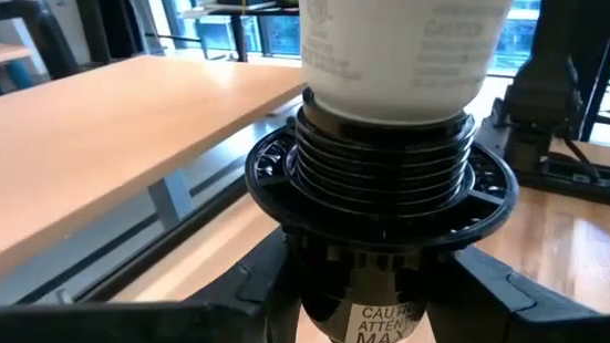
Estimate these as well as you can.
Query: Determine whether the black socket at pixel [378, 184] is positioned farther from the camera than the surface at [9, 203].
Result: No.
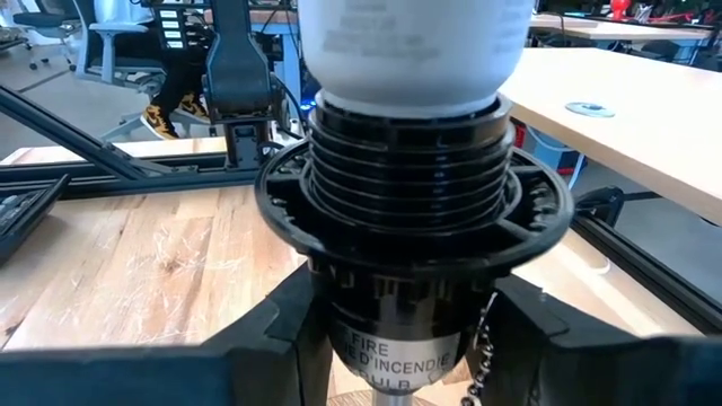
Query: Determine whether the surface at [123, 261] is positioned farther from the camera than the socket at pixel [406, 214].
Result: Yes.
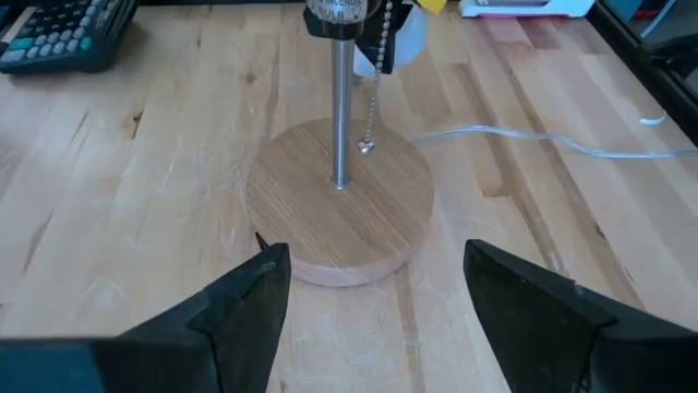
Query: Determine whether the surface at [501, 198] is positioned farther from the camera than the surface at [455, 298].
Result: Yes.
